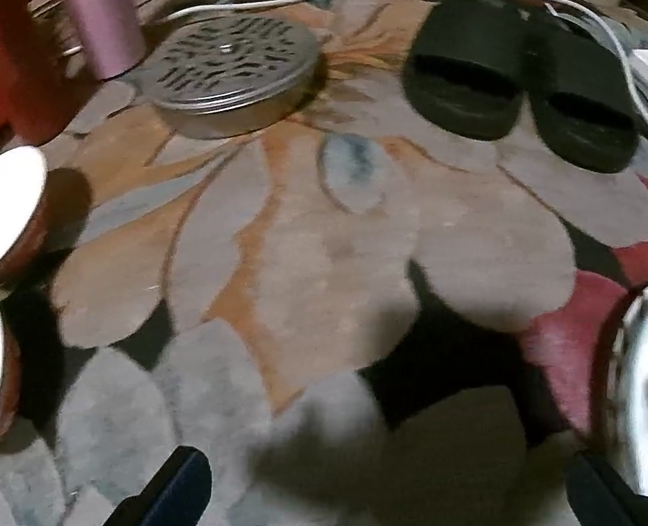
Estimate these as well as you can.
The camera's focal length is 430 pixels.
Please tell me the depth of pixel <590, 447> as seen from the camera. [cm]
Somewhere near 18.5 cm.

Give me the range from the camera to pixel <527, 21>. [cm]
Its depth is about 29.2 cm.

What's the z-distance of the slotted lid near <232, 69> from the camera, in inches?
Roughly 11.3 in.

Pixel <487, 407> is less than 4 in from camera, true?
no

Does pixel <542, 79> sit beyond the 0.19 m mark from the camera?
yes

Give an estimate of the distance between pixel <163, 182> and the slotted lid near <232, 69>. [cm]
About 9.4 cm, straight-line.

